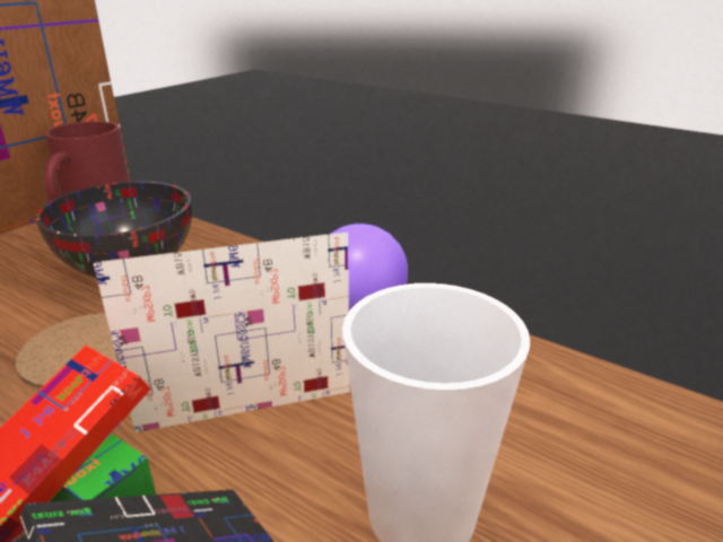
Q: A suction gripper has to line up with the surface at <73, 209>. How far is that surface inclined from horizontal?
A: 80 deg.
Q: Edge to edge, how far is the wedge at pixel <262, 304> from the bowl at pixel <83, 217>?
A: 11.4cm.
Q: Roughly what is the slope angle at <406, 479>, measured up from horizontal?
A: 84 deg.
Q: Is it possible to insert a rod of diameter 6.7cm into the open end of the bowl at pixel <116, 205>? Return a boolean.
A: True
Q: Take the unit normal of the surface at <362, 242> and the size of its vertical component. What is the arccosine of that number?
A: 25 deg.
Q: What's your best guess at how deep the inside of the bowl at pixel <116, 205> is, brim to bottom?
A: 5.4cm.
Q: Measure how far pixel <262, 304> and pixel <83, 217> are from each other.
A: 29.4cm.
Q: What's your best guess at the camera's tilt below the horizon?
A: 28 deg.
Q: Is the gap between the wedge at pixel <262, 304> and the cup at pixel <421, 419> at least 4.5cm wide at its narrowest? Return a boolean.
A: True
